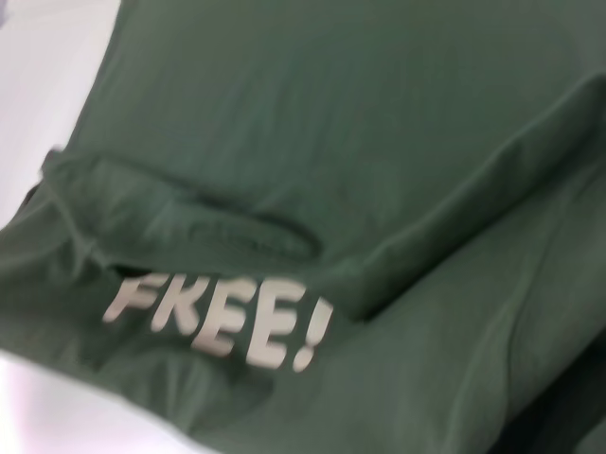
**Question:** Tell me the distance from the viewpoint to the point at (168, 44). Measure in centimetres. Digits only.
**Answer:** 51

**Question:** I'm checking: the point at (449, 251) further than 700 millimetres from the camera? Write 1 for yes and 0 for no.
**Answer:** 0

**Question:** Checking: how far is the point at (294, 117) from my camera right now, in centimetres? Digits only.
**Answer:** 39

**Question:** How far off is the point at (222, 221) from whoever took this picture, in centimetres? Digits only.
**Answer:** 38

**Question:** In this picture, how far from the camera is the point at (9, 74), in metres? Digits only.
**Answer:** 0.69

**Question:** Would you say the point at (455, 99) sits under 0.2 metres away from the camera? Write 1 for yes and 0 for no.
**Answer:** 0

